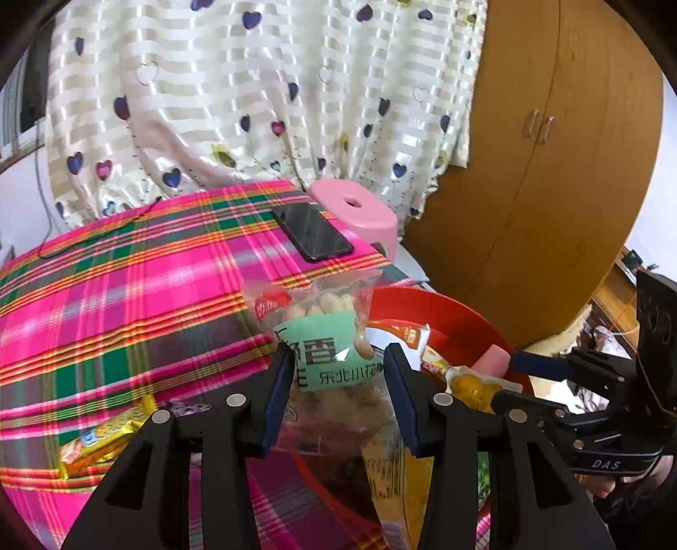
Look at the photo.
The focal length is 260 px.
Prompt: What's the distance between point column 233, row 298 and the peanut bag at column 328, row 338 in centimeters?
Response: 20.4

Prompt: Say which is more distant from the camera: point column 439, row 200 or point column 233, row 298.
Response: point column 439, row 200

Prompt: depth of the peanut bag at column 328, row 338
Use centimeters.
Response: 10.3

Prompt: quick q: point column 165, row 374 farther from cam than point column 283, row 356?
Response: yes

Prompt: camera-to-point column 178, row 114 minus camera-to-point column 397, row 314 in centimeters?
Response: 8.9

Prompt: Tell me the distance from the viewpoint to point column 233, row 73. Use centimeters.
Response: 39.1

Prompt: What's the 3D distance point column 178, row 114 to point column 165, row 374 in centimeters?
Response: 47.7

